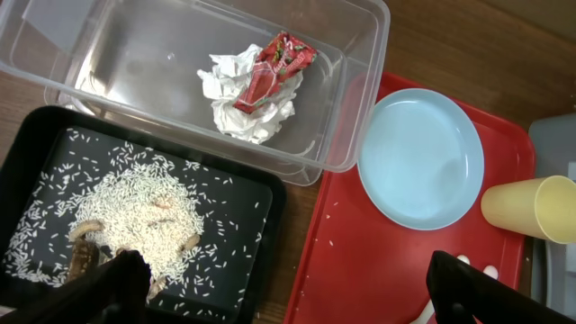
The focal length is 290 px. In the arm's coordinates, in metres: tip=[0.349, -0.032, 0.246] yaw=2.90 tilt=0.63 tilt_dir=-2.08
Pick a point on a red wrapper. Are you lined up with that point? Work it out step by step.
Red wrapper: pixel (286, 57)
Where the gripper would land if it went straight down: (246, 223)
Gap right in the image ≈ 0.041 m
Gap up in the image ≈ 0.198 m
Image right, in the arm's axes = (cos(yaw), sin(yaw)) = (cos(2.90), sin(2.90)) = (-0.971, 0.239)
Image up, in the arm's axes = (-sin(yaw), cos(yaw)) = (-0.239, -0.971)
Move = gap right · image right + gap up · image up = 0.041 · (-0.971, 0.239) + 0.198 · (-0.239, -0.971) = (-0.087, -0.182) m
Target = tip + move = (0.349, -0.032) + (-0.087, -0.182) = (0.262, -0.214) m
Distance to move = √((-0.087)² + (-0.182)²) = 0.202 m
Lined up (within 0.02 m)? 0.202 ≥ 0.02, so no
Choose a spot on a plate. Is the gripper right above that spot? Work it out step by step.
Plate: pixel (420, 162)
Where the gripper would land if it went straight down: (246, 223)
Gap right in the image ≈ 0.232 m
Gap up in the image ≈ 0.080 m
Image right, in the arm's axes = (cos(yaw), sin(yaw)) = (cos(2.90), sin(2.90)) = (-0.971, 0.239)
Image up, in the arm's axes = (-sin(yaw), cos(yaw)) = (-0.239, -0.971)
Move = gap right · image right + gap up · image up = 0.232 · (-0.971, 0.239) + 0.080 · (-0.239, -0.971) = (-0.244, -0.022) m
Target = tip + move = (0.349, -0.032) + (-0.244, -0.022) = (0.105, -0.054) m
Distance to move = √((-0.244)² + (-0.022)²) = 0.245 m
Lined up (within 0.02 m)? 0.245 ≥ 0.02, so no
